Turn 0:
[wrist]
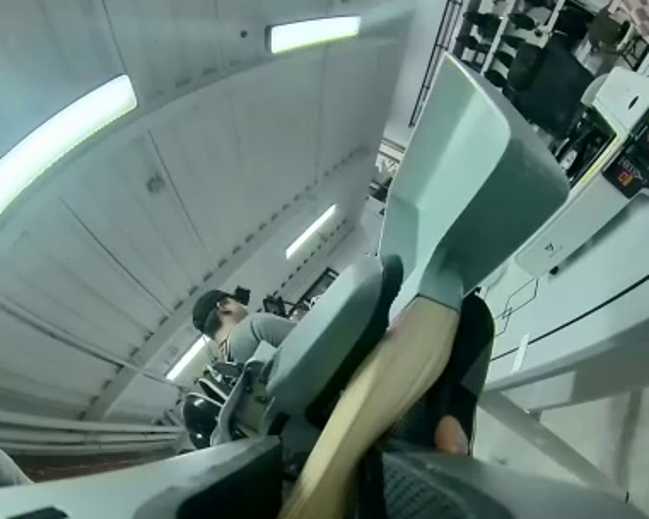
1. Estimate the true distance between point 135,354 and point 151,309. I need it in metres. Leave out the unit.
0.57
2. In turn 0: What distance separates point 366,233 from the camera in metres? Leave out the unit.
4.38
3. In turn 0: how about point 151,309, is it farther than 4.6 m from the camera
No.
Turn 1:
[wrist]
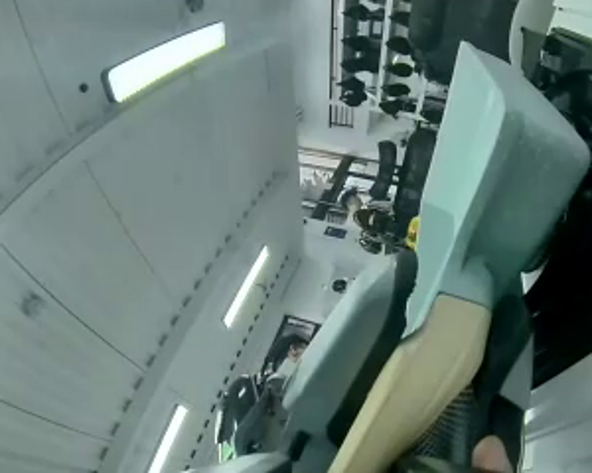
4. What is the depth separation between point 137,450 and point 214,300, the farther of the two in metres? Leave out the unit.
1.05
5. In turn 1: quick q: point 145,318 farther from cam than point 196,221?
No.
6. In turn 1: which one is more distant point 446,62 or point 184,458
point 184,458
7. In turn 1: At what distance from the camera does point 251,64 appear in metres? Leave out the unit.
3.23
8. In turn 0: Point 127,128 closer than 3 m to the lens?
Yes.
